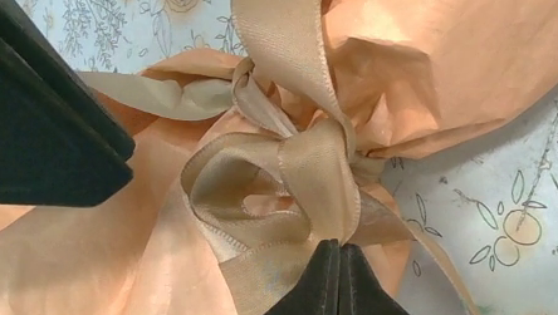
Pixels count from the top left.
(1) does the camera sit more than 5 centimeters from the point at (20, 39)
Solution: Yes.
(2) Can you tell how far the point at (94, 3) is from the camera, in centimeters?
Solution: 35.8 centimeters.
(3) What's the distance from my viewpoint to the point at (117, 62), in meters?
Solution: 0.344 meters.
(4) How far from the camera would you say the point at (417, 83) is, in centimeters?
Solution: 13.0 centimeters.
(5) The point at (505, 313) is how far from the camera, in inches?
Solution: 6.7 inches.
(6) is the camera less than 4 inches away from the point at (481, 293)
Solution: No.
